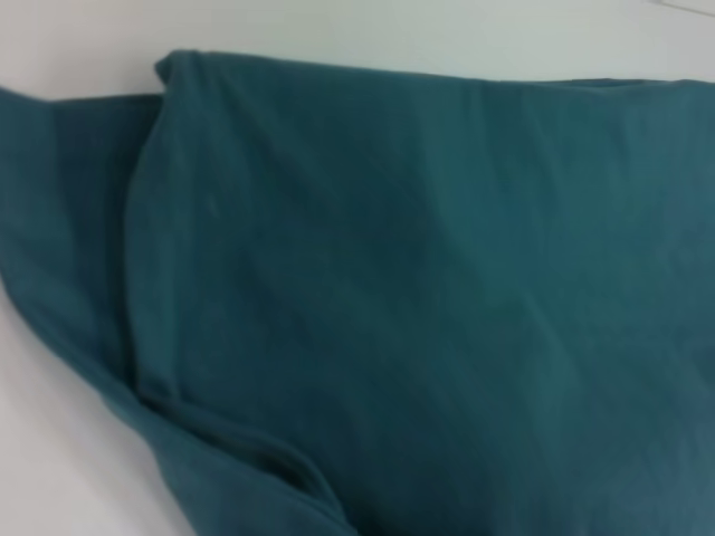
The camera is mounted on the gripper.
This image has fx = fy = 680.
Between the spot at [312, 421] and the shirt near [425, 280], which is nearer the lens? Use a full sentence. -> Of the shirt near [425, 280] and the spot at [312, 421], the camera is closer to the spot at [312, 421].
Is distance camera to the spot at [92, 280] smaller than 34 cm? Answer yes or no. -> yes
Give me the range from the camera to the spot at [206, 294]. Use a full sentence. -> In camera coordinates, the spot at [206, 294] has a depth of 20.6 cm.
